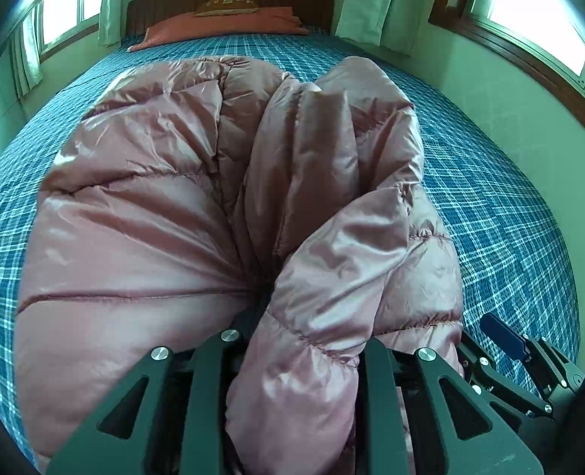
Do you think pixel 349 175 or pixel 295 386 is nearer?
pixel 295 386

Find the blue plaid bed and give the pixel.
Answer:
(500, 189)

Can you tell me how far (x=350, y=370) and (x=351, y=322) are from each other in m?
0.01

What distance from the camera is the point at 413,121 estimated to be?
0.331 feet

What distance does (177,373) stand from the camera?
0.06 m

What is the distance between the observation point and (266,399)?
1.96 inches

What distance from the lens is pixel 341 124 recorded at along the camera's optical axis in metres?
0.10

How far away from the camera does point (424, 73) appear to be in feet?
1.87

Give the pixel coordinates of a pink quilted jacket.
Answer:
(174,203)

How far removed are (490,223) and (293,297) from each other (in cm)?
30.6

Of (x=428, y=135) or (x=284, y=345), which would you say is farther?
(x=428, y=135)

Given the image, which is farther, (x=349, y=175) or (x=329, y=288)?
(x=349, y=175)

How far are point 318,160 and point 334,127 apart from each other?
2.0 cm

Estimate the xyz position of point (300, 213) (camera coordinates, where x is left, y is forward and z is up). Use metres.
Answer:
(-0.004, 0.111, 0.012)

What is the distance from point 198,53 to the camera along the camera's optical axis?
477 mm

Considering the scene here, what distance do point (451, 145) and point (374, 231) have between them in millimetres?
373

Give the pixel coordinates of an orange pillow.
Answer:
[219, 26]

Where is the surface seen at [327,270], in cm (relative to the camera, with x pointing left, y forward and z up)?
(-1.1, 7.2, -1.0)

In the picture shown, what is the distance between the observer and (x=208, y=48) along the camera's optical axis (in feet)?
1.72

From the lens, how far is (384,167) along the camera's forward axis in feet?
0.33
